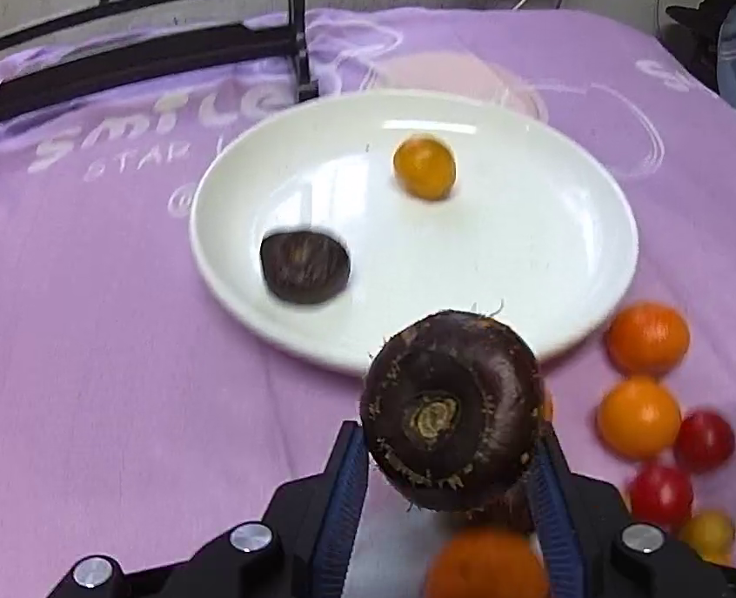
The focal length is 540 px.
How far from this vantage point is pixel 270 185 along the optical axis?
336 mm

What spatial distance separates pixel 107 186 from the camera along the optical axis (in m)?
0.349

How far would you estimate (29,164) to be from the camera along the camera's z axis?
38.2 cm

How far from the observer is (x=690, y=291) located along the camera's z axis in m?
0.284

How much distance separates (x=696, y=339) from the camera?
26.1 centimetres

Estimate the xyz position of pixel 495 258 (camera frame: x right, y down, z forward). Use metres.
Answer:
(0.072, -0.023, 0.299)

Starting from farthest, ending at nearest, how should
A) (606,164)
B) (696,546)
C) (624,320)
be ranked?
1. (606,164)
2. (624,320)
3. (696,546)

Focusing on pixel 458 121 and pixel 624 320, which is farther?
pixel 458 121

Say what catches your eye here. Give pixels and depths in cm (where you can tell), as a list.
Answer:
- dark brown water chestnut (450, 410)
- small orange fruit (424, 167): 31.9 cm
- white plate (539, 290): 28.3 cm

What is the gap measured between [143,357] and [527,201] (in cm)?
24.9

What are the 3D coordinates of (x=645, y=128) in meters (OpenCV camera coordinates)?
(0.237, -0.151, 0.404)

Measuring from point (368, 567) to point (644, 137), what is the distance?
15.46 inches

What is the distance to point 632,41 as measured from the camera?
53.9cm

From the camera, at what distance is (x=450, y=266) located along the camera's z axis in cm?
29.5

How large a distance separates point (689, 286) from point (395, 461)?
267 mm

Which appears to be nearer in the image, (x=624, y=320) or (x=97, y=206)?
(x=624, y=320)

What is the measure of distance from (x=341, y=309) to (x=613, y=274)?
0.144 meters

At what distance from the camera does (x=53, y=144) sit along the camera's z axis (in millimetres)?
399
